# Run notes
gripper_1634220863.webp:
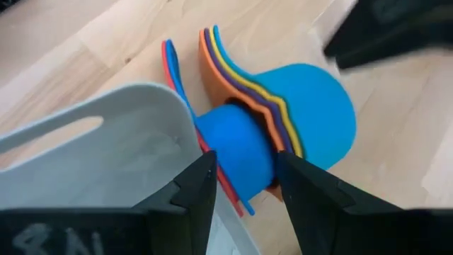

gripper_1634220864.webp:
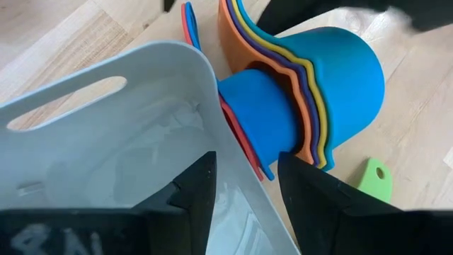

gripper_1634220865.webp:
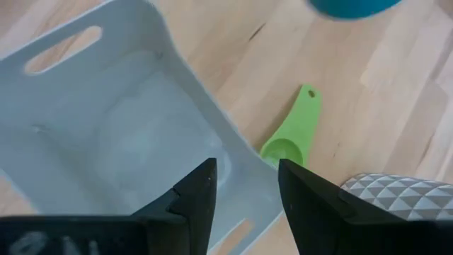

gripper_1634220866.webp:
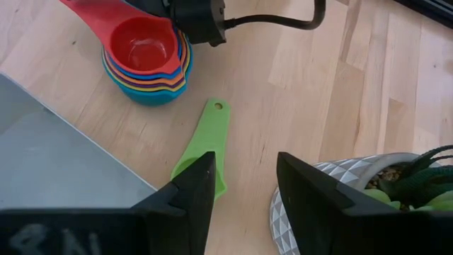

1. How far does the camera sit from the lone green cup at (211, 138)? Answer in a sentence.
In camera coordinates, the lone green cup at (211, 138) has a depth of 9.9in.
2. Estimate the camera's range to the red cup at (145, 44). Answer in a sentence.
In camera coordinates, the red cup at (145, 44) has a depth of 8.6in.
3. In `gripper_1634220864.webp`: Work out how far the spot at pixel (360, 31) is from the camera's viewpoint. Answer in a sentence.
The camera sees the spot at pixel (360, 31) at a depth of 8.6in.
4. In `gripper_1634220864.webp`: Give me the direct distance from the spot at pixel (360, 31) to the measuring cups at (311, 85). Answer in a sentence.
Measured point to point, the spot at pixel (360, 31) and the measuring cups at (311, 85) are 6.2in apart.
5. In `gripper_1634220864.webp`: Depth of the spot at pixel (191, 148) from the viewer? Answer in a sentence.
Looking through the camera, the spot at pixel (191, 148) is about 6.7in away.
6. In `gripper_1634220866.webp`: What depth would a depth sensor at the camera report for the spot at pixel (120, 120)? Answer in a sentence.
Looking through the camera, the spot at pixel (120, 120) is about 9.9in away.
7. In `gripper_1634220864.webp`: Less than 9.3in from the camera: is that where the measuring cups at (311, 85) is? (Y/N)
Y.
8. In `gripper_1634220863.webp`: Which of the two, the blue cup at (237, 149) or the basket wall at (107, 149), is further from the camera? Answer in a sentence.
Seen from the camera, of the blue cup at (237, 149) and the basket wall at (107, 149) the further one is the basket wall.
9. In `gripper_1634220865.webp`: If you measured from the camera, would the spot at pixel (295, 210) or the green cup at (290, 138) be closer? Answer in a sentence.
In the depth comparison of the spot at pixel (295, 210) and the green cup at (290, 138), the closer one is the spot at pixel (295, 210).
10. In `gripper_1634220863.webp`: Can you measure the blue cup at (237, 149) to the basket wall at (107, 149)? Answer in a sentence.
Measured in 3D, the distance from the blue cup at (237, 149) to the basket wall at (107, 149) is 3.8in.
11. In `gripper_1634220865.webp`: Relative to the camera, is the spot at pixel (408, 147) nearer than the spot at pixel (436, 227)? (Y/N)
N.
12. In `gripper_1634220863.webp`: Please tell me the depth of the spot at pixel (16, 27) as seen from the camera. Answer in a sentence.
The z-distance from the camera to the spot at pixel (16, 27) is 6.7in.
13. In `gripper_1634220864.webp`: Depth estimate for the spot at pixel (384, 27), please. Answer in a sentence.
Measured from the camera, the spot at pixel (384, 27) is 8.8in away.
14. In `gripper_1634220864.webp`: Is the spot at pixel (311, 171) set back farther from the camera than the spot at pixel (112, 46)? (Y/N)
N.
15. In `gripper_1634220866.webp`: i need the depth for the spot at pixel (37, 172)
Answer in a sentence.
The spot at pixel (37, 172) lies at roughly 8.7in from the camera.
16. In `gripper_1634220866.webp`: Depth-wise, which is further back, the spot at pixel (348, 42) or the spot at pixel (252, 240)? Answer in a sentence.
Between the spot at pixel (348, 42) and the spot at pixel (252, 240), the greater distance from the camera belongs to the spot at pixel (348, 42).
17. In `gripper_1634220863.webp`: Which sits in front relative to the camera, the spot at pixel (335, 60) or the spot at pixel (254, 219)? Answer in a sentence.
Weighing the spot at pixel (335, 60) against the spot at pixel (254, 219) for camera distance, the nearer is the spot at pixel (335, 60).
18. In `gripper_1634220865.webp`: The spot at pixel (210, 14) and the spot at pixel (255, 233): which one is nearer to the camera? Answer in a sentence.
In the comparison between the spot at pixel (210, 14) and the spot at pixel (255, 233), the closer to the camera is the spot at pixel (255, 233).
